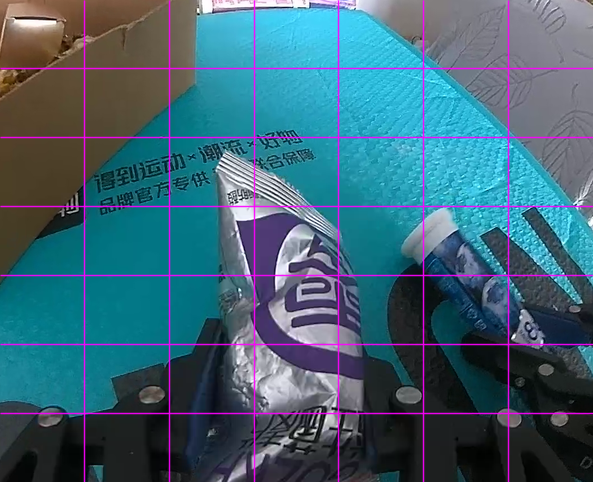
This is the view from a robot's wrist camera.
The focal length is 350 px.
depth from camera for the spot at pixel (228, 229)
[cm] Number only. 10.6
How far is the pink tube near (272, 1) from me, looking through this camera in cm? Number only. 37.3
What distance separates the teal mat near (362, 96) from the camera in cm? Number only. 27.8
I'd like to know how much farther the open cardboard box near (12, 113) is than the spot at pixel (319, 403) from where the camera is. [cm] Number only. 2.7
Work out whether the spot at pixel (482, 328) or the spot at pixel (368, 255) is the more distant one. spot at pixel (368, 255)
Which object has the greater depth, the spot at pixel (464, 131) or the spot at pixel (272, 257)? spot at pixel (464, 131)
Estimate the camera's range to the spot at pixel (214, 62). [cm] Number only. 27.4
